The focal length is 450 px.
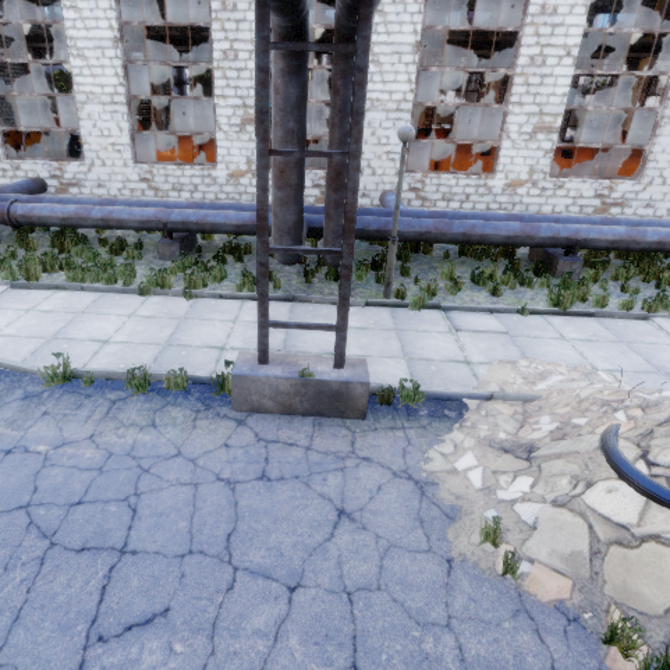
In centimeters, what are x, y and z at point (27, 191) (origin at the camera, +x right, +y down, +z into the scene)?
(-993, -462, 1307)

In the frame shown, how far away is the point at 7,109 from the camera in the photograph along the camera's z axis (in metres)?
25.7

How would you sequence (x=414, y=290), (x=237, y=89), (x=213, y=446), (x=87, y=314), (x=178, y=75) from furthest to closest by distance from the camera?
(x=178, y=75) > (x=237, y=89) > (x=414, y=290) > (x=87, y=314) > (x=213, y=446)

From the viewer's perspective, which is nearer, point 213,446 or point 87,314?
point 213,446

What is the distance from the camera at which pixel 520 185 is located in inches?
573

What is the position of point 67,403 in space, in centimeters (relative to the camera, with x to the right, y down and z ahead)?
(-362, 91, 579)

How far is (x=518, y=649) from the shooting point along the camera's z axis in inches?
149

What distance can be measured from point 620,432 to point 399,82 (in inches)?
461

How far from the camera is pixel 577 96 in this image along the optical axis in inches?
1842

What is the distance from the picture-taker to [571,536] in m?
4.52

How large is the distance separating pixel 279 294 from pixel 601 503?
6.27 m

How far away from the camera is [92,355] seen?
22.4ft

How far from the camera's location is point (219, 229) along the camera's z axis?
10.5 meters

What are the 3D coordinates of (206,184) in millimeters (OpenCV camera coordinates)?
(-4343, -5087, 14223)

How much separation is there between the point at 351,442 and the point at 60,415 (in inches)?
147

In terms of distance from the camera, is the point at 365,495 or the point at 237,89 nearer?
the point at 365,495

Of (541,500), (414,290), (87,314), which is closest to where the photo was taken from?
(541,500)

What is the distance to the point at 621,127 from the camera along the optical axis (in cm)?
3049

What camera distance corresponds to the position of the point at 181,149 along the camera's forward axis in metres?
16.4

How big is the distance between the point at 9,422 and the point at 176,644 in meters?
3.65

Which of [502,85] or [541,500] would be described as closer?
[541,500]

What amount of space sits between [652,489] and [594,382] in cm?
298

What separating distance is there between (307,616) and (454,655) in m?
1.13
